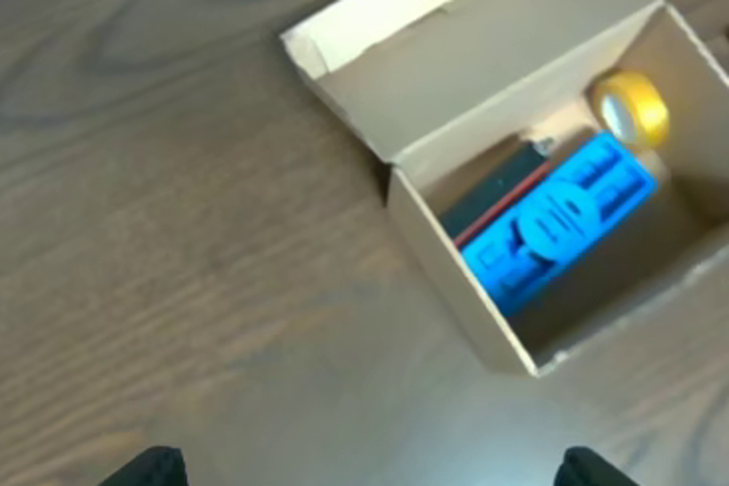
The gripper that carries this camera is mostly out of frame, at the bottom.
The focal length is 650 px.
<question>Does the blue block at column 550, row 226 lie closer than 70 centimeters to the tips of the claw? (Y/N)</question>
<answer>Y</answer>
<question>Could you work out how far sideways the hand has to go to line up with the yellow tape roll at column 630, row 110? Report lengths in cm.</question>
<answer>right 17.5 centimeters</answer>
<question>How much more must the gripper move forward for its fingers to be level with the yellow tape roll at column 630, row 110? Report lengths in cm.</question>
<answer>35.3 centimeters</answer>
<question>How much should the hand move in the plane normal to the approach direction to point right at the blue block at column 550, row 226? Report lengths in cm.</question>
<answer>right 12.2 centimeters, down 9.7 centimeters</answer>
